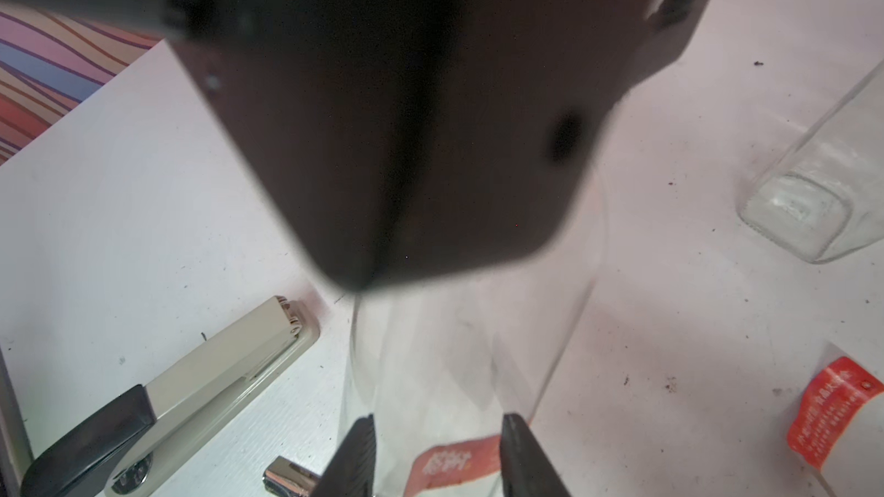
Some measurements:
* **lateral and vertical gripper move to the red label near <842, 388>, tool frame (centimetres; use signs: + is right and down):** [21.1, 7.2]
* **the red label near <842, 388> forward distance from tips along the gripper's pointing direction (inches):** 3.1
